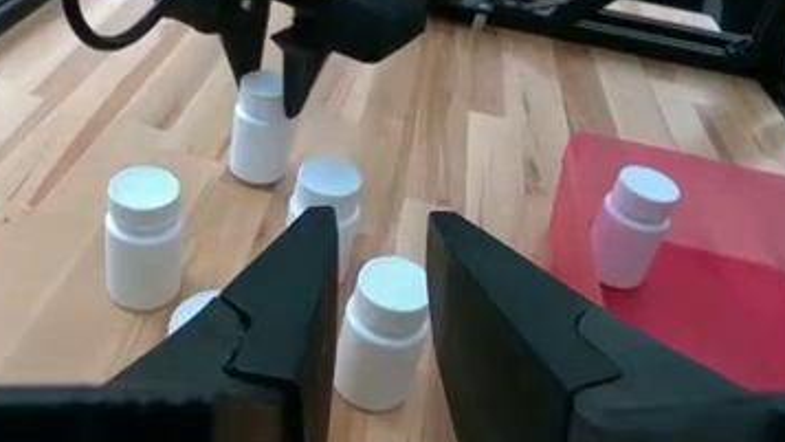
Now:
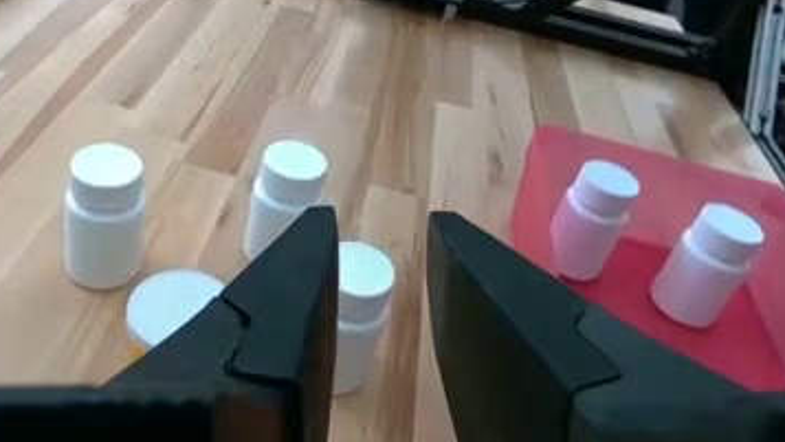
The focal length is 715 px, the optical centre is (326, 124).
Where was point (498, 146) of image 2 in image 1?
[533, 155]
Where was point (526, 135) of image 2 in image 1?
[562, 142]
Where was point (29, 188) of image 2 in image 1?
[70, 212]
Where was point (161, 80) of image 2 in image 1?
[195, 100]
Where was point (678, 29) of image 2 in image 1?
[715, 29]
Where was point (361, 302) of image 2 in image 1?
[397, 316]
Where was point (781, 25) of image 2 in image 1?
out of view
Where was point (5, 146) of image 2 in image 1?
[45, 171]
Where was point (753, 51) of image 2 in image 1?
out of view
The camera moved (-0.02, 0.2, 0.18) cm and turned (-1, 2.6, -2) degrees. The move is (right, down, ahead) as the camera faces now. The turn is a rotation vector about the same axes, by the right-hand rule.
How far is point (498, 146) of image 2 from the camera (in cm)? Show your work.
In image 1: (533, 155)
Lens distortion: small
Corrected for the turn = (533, 155) rotated by (1, -2.6, 2) degrees = (497, 149)
Disparity in y = 149 - 146 = 3 px, too small to triangulate
Depth by eye ≈ 58.2 cm
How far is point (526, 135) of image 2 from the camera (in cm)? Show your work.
In image 1: (562, 142)
Lens distortion: small
Corrected for the turn = (562, 142) rotated by (1, -2.6, 2) degrees = (526, 137)
Disparity in y = 137 - 135 = 2 px, too small to triangulate
Depth by eye ≈ 60.5 cm
